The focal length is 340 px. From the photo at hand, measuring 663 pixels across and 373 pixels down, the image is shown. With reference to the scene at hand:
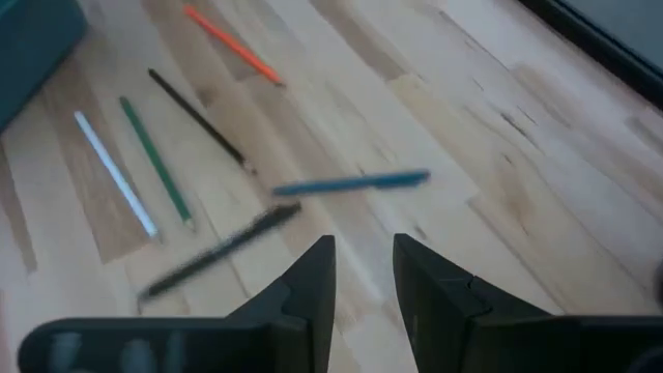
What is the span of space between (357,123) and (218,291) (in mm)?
200

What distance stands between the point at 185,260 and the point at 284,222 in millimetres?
85

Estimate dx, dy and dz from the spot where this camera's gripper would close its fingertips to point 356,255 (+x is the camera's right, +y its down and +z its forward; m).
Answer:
(0.009, 0.038, 0.170)

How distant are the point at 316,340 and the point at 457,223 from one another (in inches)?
10.02

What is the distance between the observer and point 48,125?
32.7cm

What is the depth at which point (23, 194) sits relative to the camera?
0.970 ft

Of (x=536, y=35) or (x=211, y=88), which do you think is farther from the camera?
(x=536, y=35)

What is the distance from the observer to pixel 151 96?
345 millimetres

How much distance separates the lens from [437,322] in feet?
0.234

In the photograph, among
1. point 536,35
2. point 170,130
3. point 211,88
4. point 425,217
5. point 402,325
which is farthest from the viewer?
point 536,35

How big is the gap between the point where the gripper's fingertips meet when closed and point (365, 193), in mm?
196

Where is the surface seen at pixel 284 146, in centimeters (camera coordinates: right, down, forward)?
(-4.7, -3.9, 32.3)

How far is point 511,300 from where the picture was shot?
63mm

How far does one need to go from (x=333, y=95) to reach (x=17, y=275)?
1.029 feet

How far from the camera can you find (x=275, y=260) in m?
0.275

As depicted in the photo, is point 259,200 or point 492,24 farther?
point 492,24

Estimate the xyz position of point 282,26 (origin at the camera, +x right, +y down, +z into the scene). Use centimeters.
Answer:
(-6.0, -19.0, 39.5)

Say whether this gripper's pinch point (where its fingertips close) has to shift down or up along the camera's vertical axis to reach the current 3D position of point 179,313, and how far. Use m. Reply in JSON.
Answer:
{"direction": "down", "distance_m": 0.078}

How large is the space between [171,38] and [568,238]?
45.5 cm

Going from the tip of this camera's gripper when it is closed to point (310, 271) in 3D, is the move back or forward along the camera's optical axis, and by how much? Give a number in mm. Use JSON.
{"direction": "back", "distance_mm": 32}

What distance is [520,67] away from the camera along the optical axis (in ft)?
1.229

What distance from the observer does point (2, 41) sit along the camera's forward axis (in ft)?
0.958

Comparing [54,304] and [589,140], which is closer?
[54,304]

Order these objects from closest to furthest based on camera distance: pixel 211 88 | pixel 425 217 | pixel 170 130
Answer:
pixel 425 217 → pixel 170 130 → pixel 211 88

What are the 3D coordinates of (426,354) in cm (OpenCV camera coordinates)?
(2.2, 3.9, 7.9)

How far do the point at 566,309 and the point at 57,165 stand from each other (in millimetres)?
459

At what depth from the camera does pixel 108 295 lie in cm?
26.0
